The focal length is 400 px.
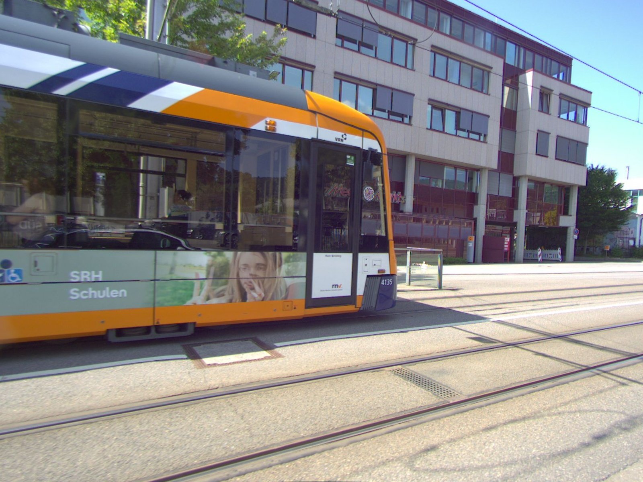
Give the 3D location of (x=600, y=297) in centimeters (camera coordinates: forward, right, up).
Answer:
(949, 674, -131)

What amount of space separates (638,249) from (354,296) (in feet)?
154

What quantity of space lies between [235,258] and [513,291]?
318 inches

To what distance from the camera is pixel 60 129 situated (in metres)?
5.68

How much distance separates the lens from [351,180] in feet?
23.5

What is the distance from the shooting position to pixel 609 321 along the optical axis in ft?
22.1

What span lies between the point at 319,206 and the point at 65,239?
117 inches

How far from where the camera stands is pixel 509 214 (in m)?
33.9

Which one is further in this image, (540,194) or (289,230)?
(540,194)

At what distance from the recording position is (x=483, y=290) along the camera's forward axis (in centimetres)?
1010

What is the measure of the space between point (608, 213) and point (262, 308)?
44801 mm

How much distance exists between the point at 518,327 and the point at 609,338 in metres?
1.17

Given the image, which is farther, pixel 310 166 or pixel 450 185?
pixel 450 185

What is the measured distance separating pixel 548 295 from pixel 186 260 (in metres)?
8.83

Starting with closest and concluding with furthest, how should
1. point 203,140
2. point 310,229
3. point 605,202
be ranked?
1. point 310,229
2. point 203,140
3. point 605,202

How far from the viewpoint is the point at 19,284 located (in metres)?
3.77

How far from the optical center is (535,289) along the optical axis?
422 inches

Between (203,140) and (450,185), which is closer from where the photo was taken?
(203,140)

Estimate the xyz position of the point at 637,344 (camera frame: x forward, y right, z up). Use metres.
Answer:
(5.36, 4.32, -1.35)

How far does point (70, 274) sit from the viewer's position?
4003mm

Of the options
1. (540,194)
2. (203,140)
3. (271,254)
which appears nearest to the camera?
(271,254)

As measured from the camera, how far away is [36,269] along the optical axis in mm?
3859

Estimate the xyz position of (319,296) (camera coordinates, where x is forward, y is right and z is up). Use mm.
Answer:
(5489, -35, -744)
